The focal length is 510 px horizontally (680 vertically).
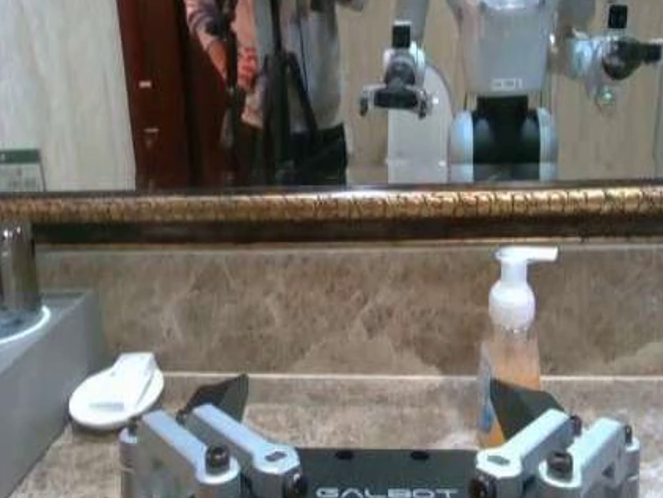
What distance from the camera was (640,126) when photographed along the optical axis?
2091 millimetres

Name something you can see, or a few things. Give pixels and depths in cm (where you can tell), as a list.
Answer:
- mirror (371, 13)
- white dish (115, 390): 49.8 cm
- soap bottle (512, 340): 40.5 cm

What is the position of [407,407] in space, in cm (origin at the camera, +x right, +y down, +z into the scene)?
(7.3, 11.3, 48.8)

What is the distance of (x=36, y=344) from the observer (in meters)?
0.469

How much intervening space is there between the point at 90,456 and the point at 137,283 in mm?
138

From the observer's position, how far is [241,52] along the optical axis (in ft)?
4.420

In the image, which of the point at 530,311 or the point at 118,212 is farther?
the point at 118,212

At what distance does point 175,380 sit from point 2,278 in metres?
0.178

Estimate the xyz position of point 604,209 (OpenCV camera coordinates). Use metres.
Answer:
(0.255, -0.028, 0.466)

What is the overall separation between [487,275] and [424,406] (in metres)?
0.113

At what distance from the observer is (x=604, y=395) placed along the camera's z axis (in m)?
0.481

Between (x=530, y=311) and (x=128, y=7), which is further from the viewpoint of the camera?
(x=128, y=7)

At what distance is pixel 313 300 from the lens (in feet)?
1.717

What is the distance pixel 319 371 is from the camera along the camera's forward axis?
0.538 m

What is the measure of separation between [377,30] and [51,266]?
202.6cm

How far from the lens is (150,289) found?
0.544 m

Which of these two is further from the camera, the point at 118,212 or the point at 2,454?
the point at 118,212

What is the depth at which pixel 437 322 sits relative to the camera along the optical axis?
0.511 metres
